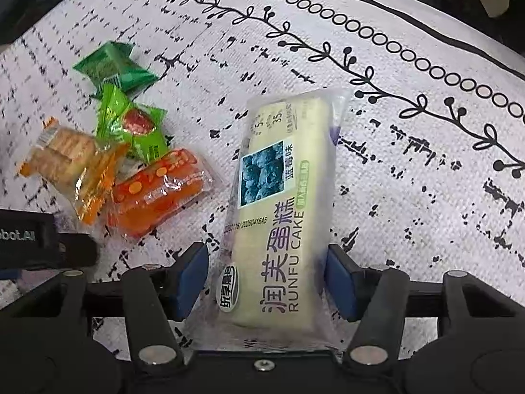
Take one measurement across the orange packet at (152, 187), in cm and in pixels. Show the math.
True size: about 2.7 cm
Edges: (141, 170), (171, 215)
Size in the image = sqrt((171 - 141)^2 + (215 - 170)^2) = 54 px
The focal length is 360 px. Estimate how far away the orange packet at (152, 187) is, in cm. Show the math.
Distance from the camera = focal length * true size / size in the image = 360 * 2.7 / 54 = 18.0 cm
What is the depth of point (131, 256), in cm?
17.4
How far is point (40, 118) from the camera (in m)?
0.266
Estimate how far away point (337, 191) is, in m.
0.169
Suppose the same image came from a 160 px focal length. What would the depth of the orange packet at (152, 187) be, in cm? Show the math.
Distance from the camera = focal length * true size / size in the image = 160 * 2.7 / 54 = 8.0 cm
